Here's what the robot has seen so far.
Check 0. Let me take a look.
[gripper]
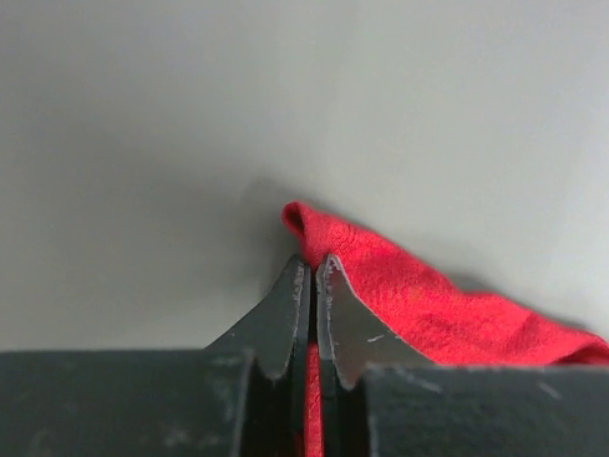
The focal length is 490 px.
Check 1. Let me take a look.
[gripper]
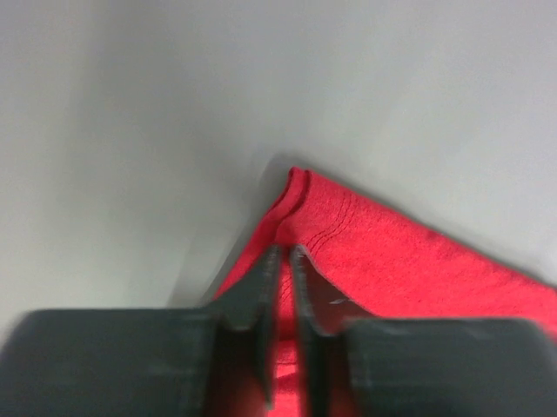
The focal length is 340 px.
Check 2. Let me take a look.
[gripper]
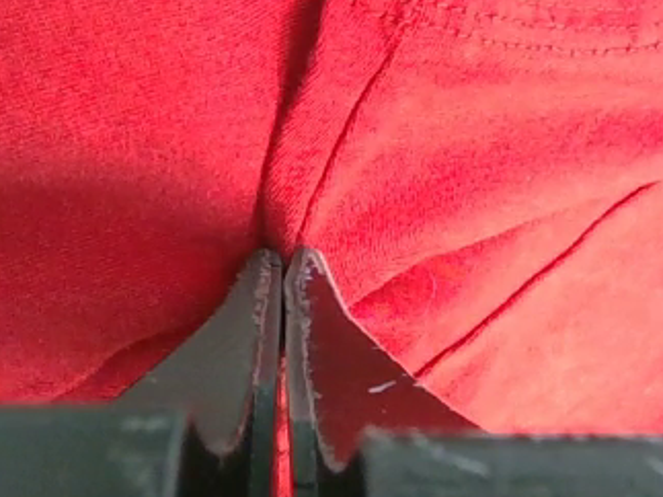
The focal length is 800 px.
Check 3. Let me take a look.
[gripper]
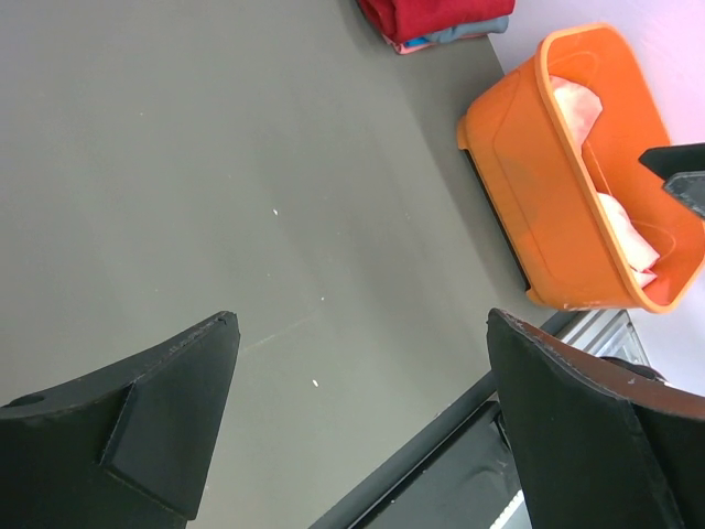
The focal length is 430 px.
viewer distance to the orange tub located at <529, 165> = 0.553 meters
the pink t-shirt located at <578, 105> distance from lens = 0.668 meters
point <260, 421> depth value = 0.416 meters
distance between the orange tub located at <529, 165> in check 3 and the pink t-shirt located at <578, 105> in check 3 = 0.210 meters
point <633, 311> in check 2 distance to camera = 0.233 meters
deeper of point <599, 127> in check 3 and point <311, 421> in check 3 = point <599, 127> in check 3
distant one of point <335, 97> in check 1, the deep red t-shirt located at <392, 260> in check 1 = the deep red t-shirt located at <392, 260> in check 1
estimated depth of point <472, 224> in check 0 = 0.187 meters
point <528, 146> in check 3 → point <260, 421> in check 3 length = 0.452 meters
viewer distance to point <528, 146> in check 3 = 0.542 meters
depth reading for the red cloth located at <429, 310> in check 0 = 0.180 meters
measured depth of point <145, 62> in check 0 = 0.127 meters
